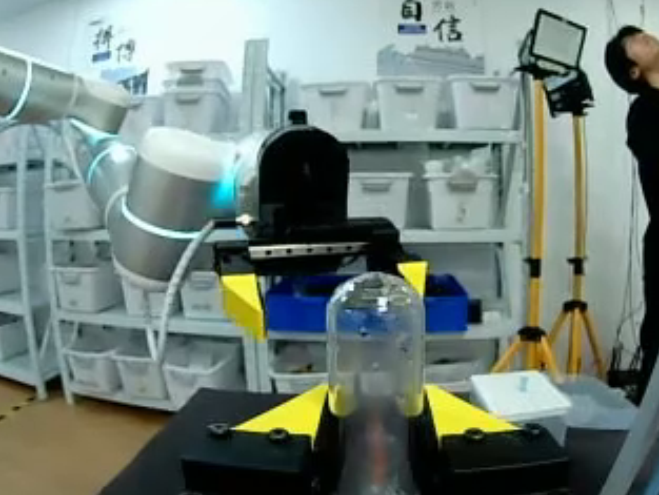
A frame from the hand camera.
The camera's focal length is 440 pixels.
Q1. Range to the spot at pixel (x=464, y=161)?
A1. About 1.60 metres

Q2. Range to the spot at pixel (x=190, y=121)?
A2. About 1.96 metres

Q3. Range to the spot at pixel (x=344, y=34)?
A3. About 2.26 metres

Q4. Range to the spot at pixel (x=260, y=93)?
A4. About 1.82 metres

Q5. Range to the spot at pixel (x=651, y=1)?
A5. About 1.99 metres

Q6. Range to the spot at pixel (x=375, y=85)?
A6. About 1.86 metres

